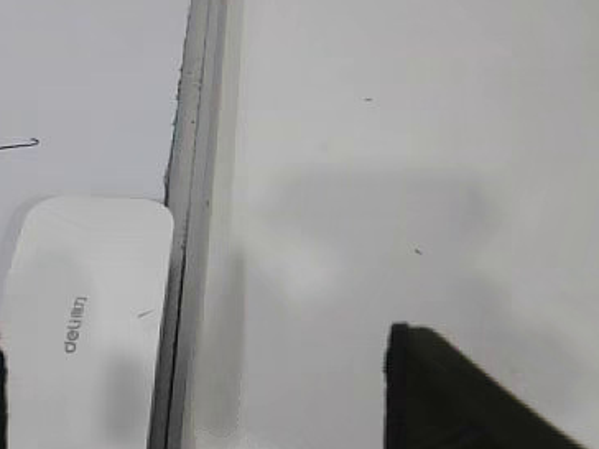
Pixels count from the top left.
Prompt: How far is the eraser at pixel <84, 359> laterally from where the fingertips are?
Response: Looks like 36 millimetres to the left.

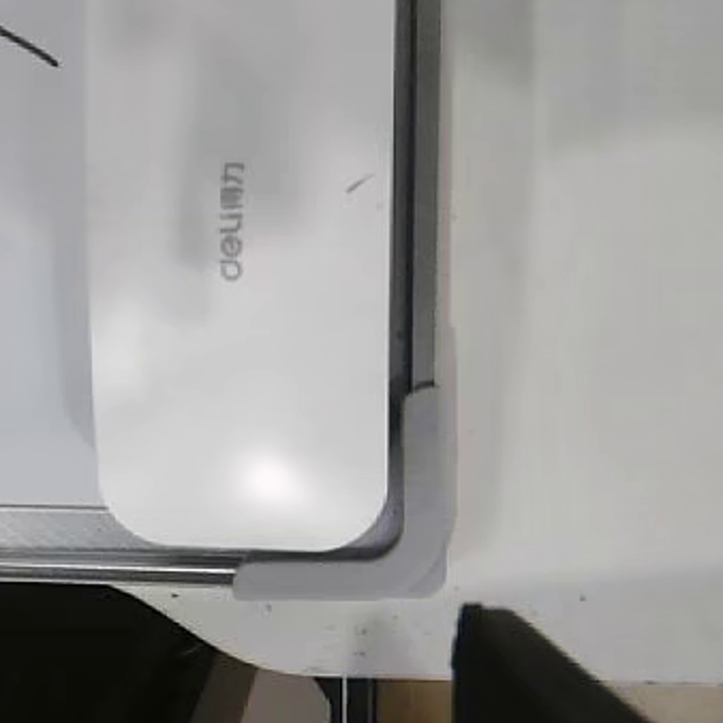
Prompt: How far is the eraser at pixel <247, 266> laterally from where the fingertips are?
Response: Looks like 12 millimetres to the right.

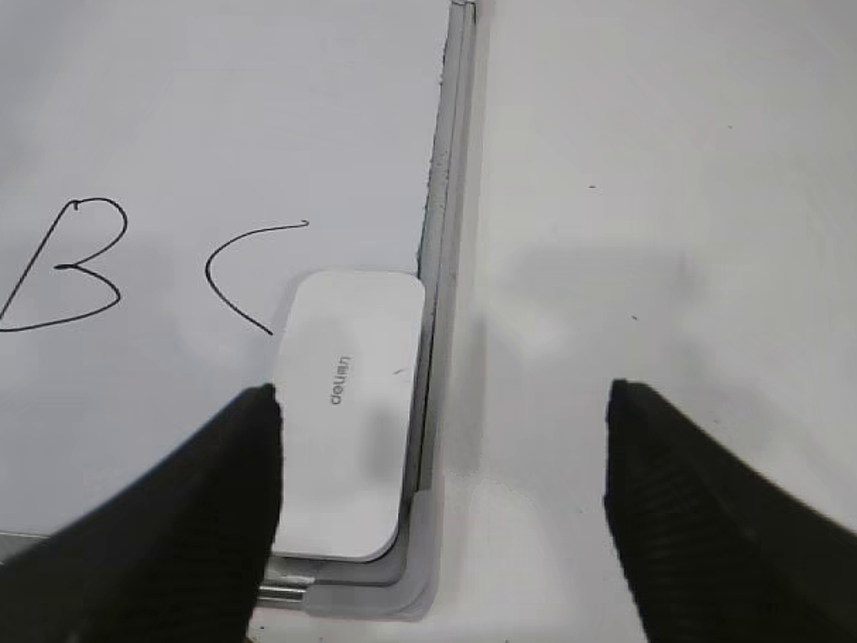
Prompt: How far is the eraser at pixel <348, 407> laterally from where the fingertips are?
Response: Looks like 37 millimetres to the left.

